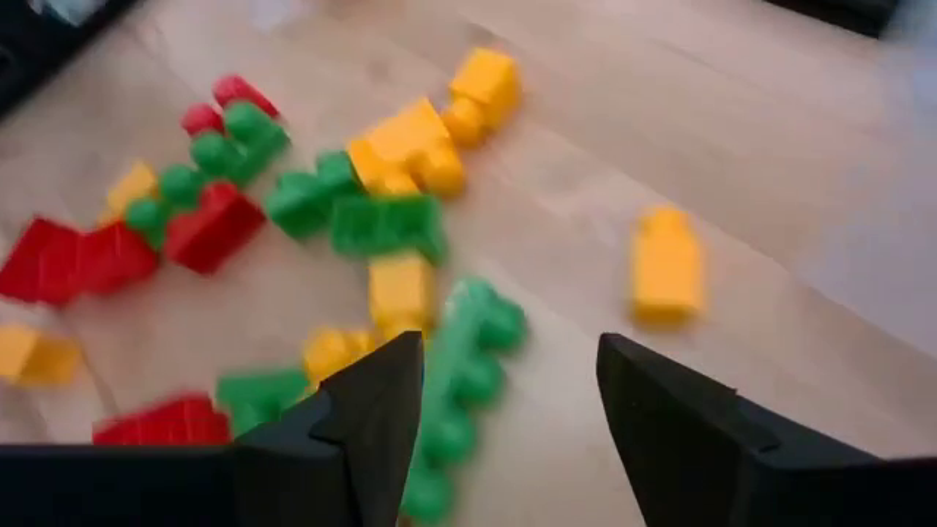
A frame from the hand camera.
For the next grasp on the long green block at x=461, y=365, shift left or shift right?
Horizontally, the long green block at x=461, y=365 is offset from the gripper to the left.
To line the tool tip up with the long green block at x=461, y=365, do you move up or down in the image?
In my own camera frame, to point at the long green block at x=461, y=365 I have to go down.
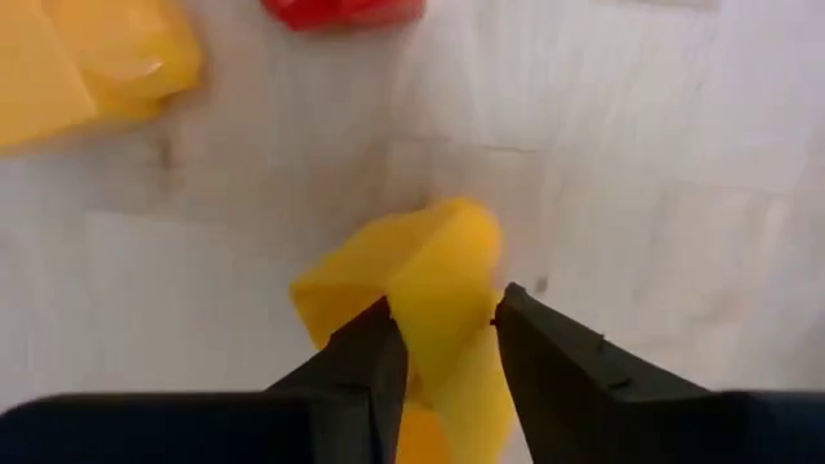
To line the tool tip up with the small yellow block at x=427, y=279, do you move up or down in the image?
In my own camera frame, to point at the small yellow block at x=427, y=279 I have to go up.
